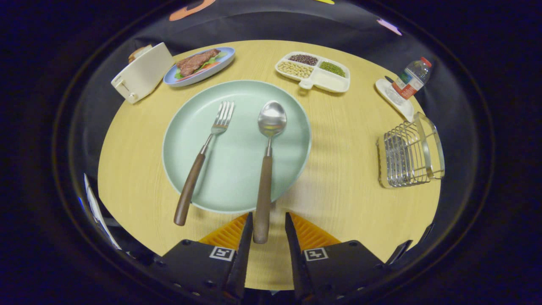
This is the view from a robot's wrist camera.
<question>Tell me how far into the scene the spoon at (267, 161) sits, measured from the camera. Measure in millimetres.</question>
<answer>From the viewpoint of this photo, the spoon at (267, 161) is 153 mm away.</answer>
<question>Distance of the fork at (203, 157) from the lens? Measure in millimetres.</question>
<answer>Looking through the camera, the fork at (203, 157) is about 149 mm away.</answer>
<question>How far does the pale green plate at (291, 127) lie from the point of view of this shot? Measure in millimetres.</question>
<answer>The pale green plate at (291, 127) appears at a camera distance of 184 mm.</answer>
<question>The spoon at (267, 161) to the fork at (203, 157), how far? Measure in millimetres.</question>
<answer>Measured point to point, the spoon at (267, 161) and the fork at (203, 157) are 79 mm apart.</answer>
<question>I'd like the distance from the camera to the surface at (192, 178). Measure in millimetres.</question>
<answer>By my estimate, the surface at (192, 178) is 129 mm from the camera.</answer>
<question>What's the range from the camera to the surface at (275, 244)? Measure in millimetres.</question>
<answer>The distance from the camera to the surface at (275, 244) comes out to 139 mm.</answer>
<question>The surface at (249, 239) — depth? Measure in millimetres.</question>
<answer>The surface at (249, 239) appears at a camera distance of 98 mm.</answer>
